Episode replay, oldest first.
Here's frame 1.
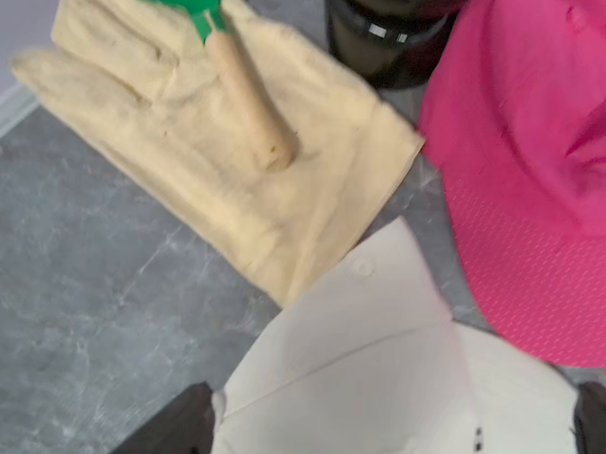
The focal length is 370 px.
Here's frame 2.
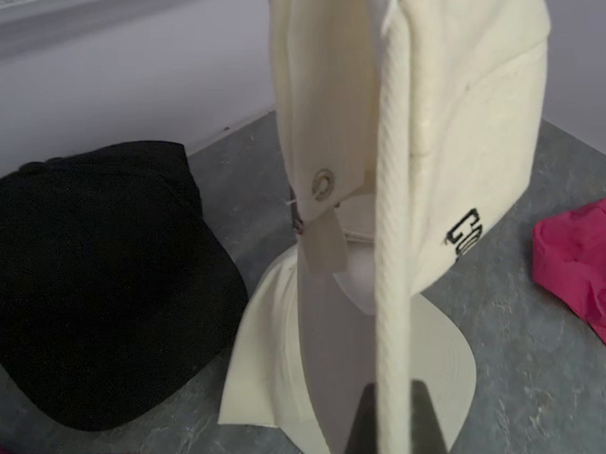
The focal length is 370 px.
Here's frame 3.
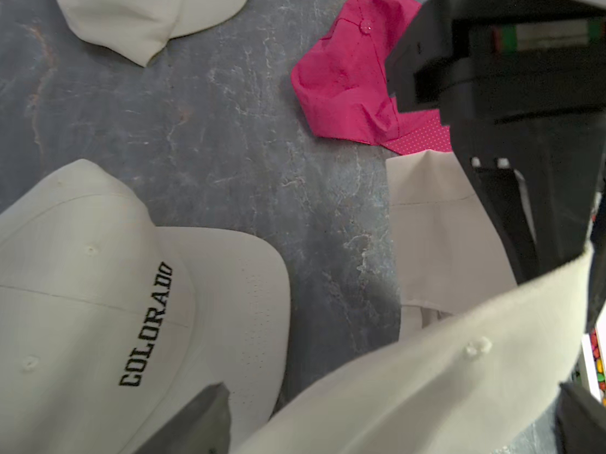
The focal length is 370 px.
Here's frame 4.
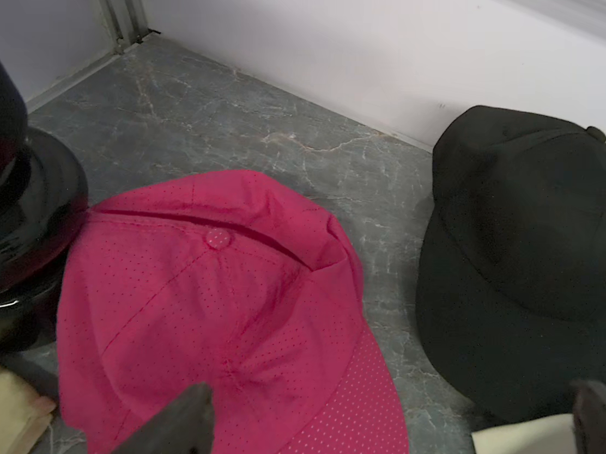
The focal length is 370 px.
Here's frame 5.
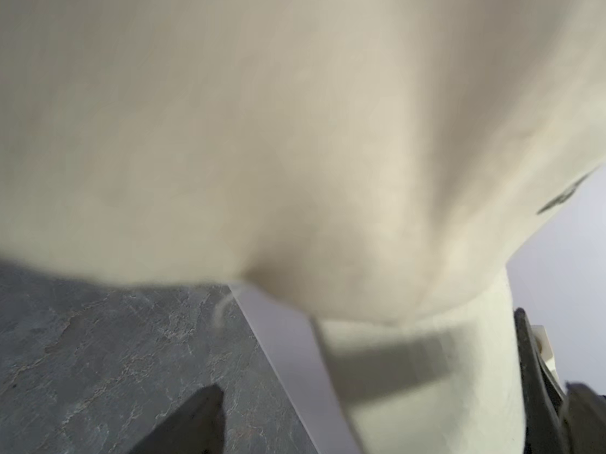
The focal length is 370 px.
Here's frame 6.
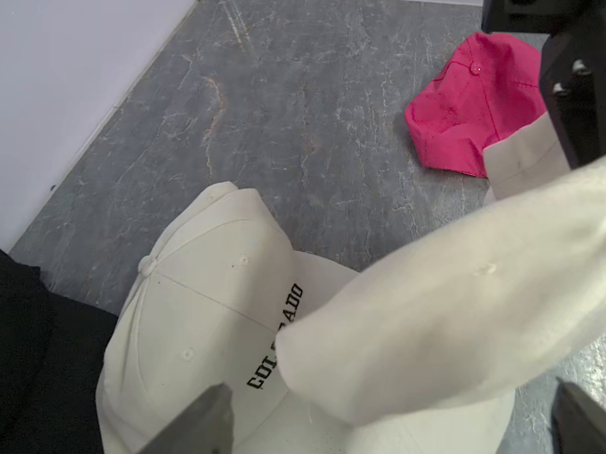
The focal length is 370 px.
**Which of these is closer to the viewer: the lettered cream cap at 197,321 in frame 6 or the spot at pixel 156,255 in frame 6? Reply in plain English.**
The lettered cream cap at 197,321 in frame 6 is in front.

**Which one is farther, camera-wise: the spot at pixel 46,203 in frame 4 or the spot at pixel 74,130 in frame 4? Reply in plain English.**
The farther one is the spot at pixel 74,130 in frame 4.

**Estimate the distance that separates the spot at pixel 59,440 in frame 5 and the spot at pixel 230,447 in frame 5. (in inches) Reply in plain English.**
Straight line: 6.8 inches.

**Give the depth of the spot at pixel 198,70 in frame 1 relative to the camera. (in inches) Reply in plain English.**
The camera is 10.0 inches from the spot at pixel 198,70 in frame 1.

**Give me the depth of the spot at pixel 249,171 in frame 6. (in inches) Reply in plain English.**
I'd say 18.7 inches.

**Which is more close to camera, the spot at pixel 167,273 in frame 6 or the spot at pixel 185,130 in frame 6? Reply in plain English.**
I'd say the spot at pixel 167,273 in frame 6.

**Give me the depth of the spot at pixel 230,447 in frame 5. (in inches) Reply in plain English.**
The camera is 17.4 inches from the spot at pixel 230,447 in frame 5.

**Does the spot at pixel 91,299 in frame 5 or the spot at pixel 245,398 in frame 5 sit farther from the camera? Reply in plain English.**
Probably the spot at pixel 245,398 in frame 5.

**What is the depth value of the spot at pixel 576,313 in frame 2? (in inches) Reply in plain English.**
I'd say 14.7 inches.

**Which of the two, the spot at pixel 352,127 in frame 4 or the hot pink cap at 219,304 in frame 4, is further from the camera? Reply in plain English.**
The spot at pixel 352,127 in frame 4 is deeper.

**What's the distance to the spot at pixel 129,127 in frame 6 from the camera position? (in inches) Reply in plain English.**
I'd estimate 22.0 inches.

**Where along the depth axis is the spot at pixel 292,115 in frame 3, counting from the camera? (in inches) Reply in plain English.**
Around 16.4 inches.

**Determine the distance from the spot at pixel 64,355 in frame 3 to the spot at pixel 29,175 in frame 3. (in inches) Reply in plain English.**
It comes to 9.1 inches.

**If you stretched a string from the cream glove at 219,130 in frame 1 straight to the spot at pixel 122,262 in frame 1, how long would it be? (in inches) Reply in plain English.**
Approximately 3.6 inches.

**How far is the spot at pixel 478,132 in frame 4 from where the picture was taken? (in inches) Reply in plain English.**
Depth: 10.0 inches.

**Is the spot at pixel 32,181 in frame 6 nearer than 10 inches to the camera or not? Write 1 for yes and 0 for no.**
0

